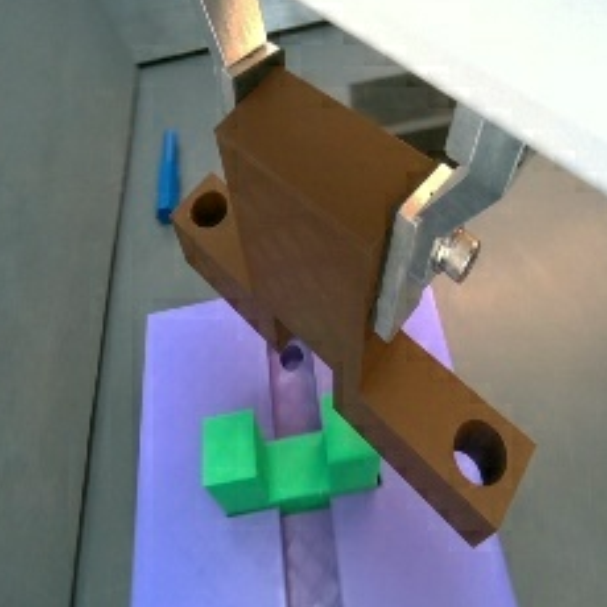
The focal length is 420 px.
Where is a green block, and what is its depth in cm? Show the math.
Position in the image: (233, 455)
Opposite edges: (230, 414), (237, 514)
Span in pixels = √((237 − 230)² + (514 − 414)²) = 100 px
Real span ≈ 5.8 cm
Distance = focal length × real span / span in pixels = 420 × 5.8 / 100 = 24.4 cm
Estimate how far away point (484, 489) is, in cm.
16.4
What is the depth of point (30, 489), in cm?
31.4
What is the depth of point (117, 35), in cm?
56.3
